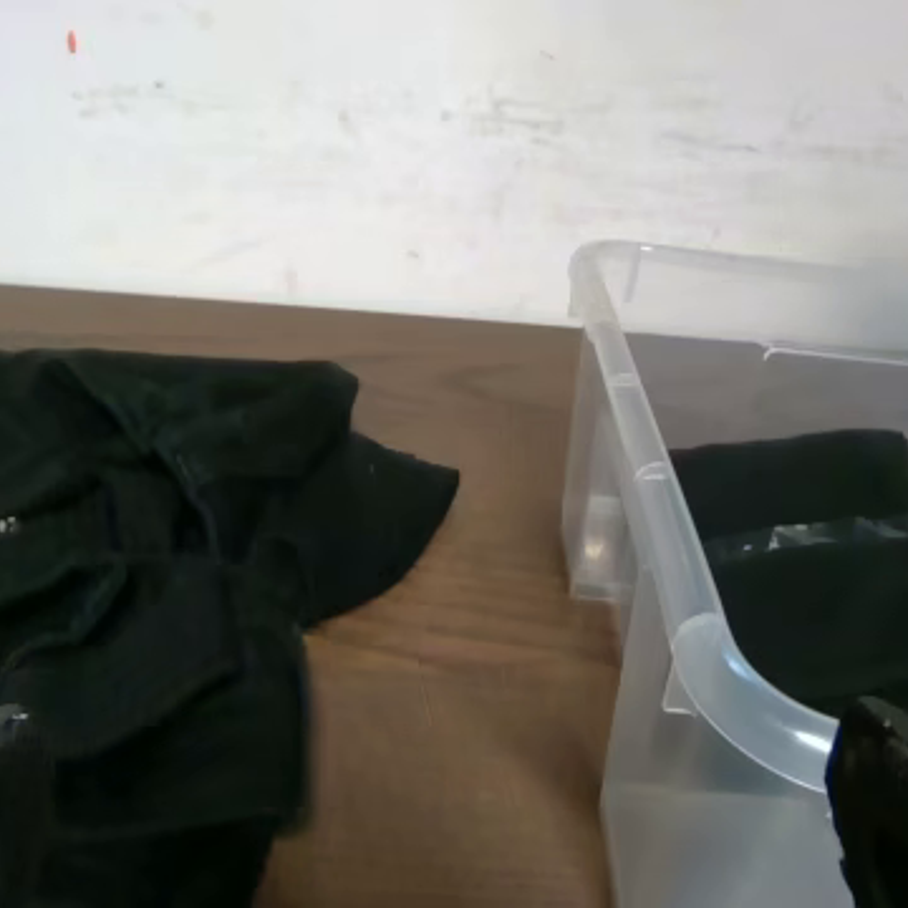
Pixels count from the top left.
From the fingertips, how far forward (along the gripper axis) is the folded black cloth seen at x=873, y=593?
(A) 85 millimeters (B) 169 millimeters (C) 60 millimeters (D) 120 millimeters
(B) 169 millimeters
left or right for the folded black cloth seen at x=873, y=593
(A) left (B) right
(B) right
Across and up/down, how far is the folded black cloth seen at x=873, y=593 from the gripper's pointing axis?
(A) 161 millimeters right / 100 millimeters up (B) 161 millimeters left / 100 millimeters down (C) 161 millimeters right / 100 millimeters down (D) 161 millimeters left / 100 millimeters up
(C) 161 millimeters right / 100 millimeters down
